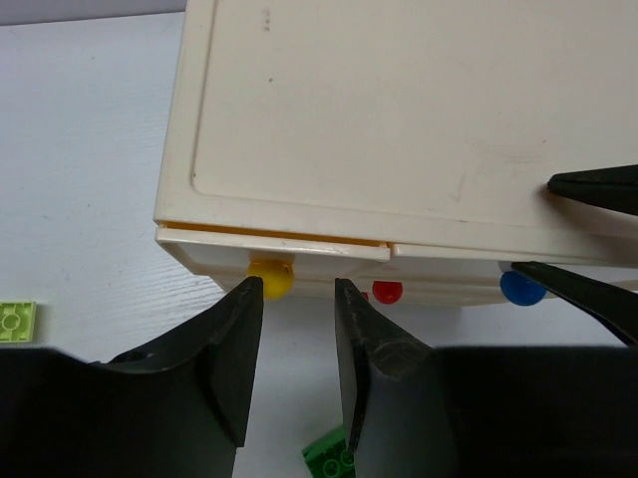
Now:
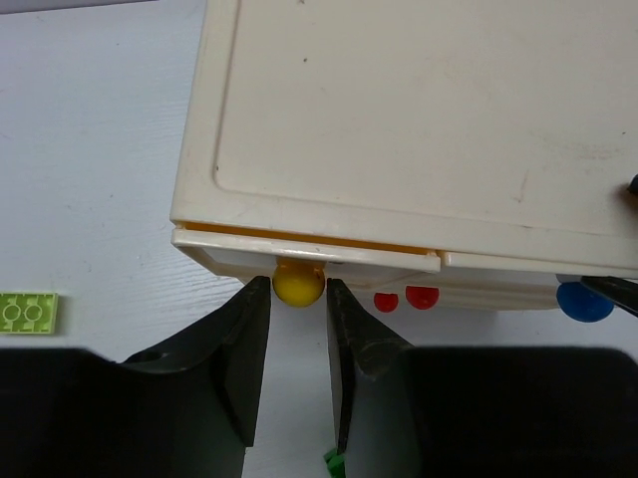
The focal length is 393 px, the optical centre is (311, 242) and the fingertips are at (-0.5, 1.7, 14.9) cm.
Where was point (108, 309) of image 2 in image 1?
[87, 316]
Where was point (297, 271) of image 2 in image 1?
[268, 267]
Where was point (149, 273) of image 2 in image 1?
[127, 280]
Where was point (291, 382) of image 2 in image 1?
[268, 382]
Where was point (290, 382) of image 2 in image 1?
[267, 382]
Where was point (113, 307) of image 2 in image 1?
[92, 314]
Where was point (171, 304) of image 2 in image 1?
[150, 309]
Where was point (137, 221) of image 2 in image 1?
[114, 230]
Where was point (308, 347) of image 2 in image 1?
[283, 346]
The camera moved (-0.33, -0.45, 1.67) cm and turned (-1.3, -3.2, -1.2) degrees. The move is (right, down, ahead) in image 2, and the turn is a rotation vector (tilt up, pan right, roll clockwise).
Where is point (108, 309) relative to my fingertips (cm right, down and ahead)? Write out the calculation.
In image 1: (87, 316)
Lens distortion: small
Corrected for the turn = (87, 316) rotated by (1.3, 3.2, 1.2) degrees = (115, 300)
Disparity in y = 300 − 309 = -9 px, too small to triangulate
Depth by eye ≈ 32.7 cm
Right of the camera ≈ -17.1 cm
Down from the camera ≈ 5.6 cm
Offset = (right, down, depth) − fingertips = (-17.1, 5.6, 32.7) − (-0.5, 1.7, 14.9) = (-16.6, 3.9, 17.8) cm
Is that point where the fingertips would close? no
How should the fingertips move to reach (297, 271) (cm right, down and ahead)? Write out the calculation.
In image 1: (268, 267)
Lens distortion: small
Corrected for the turn = (268, 267) rotated by (1.3, 3.2, 1.2) degrees = (290, 257)
Disparity in y = 257 − 271 = -14 px
Pixels from centre = 257 − 242 = 15 px
Depth = (focal length × move down − pixels from centre × move ahead) ÷ disparity = (393 × (-0.45) − 15 × 1.67) ÷ (-14) = (-176.85 − 25.05) ÷ (-14) = -201.9 ÷ (-14) = 14.4 cm
Right of the camera = (x − centre x) × depth ÷ focal length = (297 − 311) × 14.4 ÷ 393 = -0.5 cm
Down from the camera = (y − centre y) × depth ÷ focal length = (271 − 242) × 14.4 ÷ 393 = 1.1 cm
Offset = (right, down, depth) − fingertips = (-0.5, 1.1, 14.4) − (-0.5, 1.7, 14.9) = (0.0, -0.6, -0.5) cm
Is that point where the fingertips would close? yes
